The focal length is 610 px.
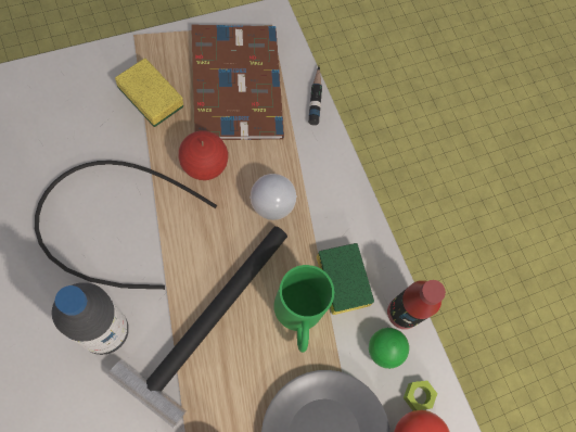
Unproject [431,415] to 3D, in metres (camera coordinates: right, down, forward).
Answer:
(0.188, 0.262, 0.780)

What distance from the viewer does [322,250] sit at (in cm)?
87.4

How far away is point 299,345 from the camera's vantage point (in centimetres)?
80.8

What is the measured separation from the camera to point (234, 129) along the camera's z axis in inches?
37.14

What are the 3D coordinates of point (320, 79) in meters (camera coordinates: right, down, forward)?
(0.053, -0.217, 0.992)

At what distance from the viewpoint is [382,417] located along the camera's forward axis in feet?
2.649

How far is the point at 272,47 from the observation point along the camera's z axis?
3.286 ft

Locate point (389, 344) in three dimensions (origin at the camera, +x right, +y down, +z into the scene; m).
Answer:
(0.138, 0.173, 0.808)

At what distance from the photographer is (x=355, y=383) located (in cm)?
82.0

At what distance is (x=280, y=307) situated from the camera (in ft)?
2.628

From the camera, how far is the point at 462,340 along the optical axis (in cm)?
159.2

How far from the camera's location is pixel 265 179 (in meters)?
0.867

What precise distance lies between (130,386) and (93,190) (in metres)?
0.293
